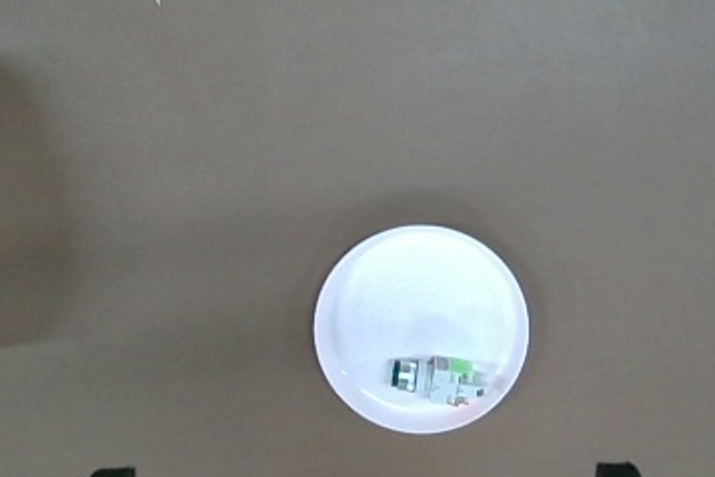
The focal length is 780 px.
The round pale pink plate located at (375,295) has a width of 18.3 centimeters.
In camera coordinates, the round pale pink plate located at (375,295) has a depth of 67.3 centimeters.
